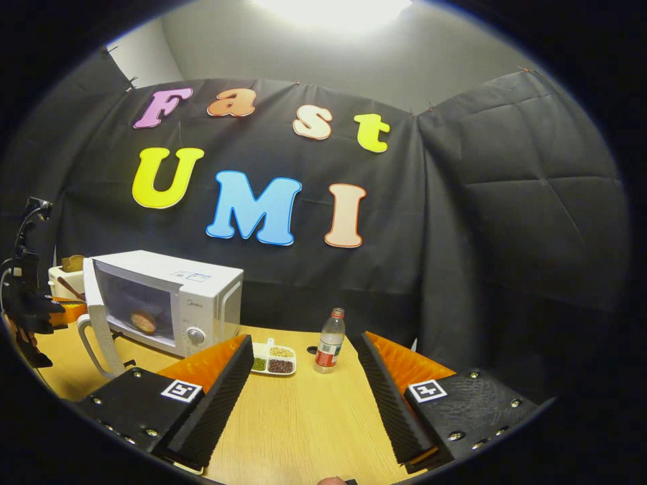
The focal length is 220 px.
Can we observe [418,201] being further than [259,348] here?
Yes

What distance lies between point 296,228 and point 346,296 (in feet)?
1.212

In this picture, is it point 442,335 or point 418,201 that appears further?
point 418,201

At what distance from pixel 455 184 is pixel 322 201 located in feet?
1.792

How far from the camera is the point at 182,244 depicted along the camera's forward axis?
2.359ft

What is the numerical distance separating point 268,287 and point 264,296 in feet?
0.146

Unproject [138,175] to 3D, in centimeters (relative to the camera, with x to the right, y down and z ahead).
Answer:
(-79.8, -34.5, 63.8)

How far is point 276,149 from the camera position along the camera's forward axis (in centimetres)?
79.1

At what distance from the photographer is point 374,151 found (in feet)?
2.874

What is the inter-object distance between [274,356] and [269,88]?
127.1 cm

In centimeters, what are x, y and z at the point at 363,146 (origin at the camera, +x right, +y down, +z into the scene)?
(18.7, -48.7, 86.8)

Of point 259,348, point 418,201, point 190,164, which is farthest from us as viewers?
point 418,201

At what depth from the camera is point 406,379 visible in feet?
0.265

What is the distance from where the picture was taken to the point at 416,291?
865mm

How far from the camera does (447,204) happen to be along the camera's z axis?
0.744 m

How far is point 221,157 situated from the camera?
2.428 ft

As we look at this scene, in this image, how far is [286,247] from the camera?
2.654 feet
